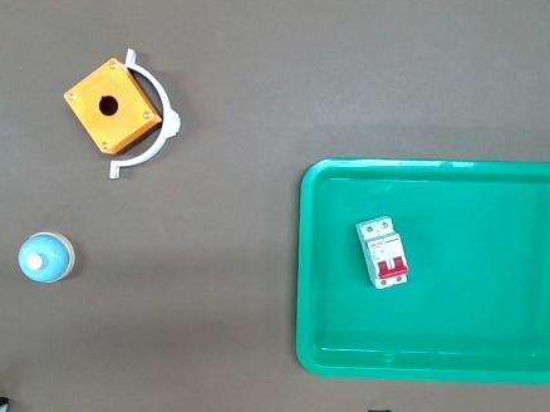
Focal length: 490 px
Question: depth of point (x=138, y=368)
(A) 60.7 cm
(B) 28.6 cm
(C) 13.4 cm
Answer: (A)

Question: How much distance lies between the green tray at (x=455, y=357) and point (x=138, y=368), point to point?
(A) 57.1 cm
(B) 40.0 cm
Answer: (B)

Question: How far is the green tray at (x=455, y=357) from me, looking through this camera?
(A) 59.3 cm
(B) 127.6 cm
(C) 274.5 cm
Answer: (A)

Question: Point (x=155, y=294) to point (x=335, y=388), how far?
(A) 25.9 cm
(B) 36.5 cm
Answer: (A)

Question: At what distance from the camera does point (x=409, y=254) appear?
(A) 28.9 cm
(B) 59.5 cm
Answer: (B)

Question: how far between point (x=359, y=231) and point (x=188, y=352)
(A) 3.9 cm
(B) 7.4 cm
(C) 26.3 cm
(D) 14.0 cm
Answer: (C)

